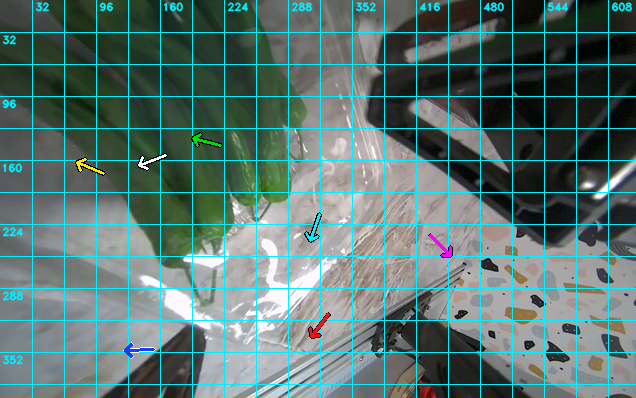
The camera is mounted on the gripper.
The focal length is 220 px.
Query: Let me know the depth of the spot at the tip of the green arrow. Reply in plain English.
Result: The camera sees the spot at the tip of the green arrow at a depth of 10.1 centimetres.
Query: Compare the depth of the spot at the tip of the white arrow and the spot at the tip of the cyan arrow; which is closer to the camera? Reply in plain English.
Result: When the spot at the tip of the white arrow and the spot at the tip of the cyan arrow are compared by distance to the camera, the closer is the spot at the tip of the white arrow.
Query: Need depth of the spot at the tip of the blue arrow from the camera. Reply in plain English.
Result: The camera is separated from the spot at the tip of the blue arrow by 15.0 centimetres.
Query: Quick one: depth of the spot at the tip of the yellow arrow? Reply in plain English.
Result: The spot at the tip of the yellow arrow has a depth from the camera of 10.3 centimetres.
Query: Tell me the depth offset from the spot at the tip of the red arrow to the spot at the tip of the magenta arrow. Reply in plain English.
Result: Behind the spot at the tip of the red arrow, at a greater camera distance, sits the spot at the tip of the magenta arrow, by 23.3 centimetres.
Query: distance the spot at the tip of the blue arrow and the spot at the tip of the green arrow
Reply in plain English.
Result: The actual distance between the spot at the tip of the blue arrow and the spot at the tip of the green arrow is close to 14.8 centimetres.
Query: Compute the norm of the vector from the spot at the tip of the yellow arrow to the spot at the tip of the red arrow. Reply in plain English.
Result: The distance separating the spot at the tip of the yellow arrow and the spot at the tip of the red arrow is roughly 27.4 centimetres.
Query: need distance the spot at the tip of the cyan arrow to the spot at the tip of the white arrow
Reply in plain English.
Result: The distance of the spot at the tip of the cyan arrow from the spot at the tip of the white arrow is about 15.0 centimetres.
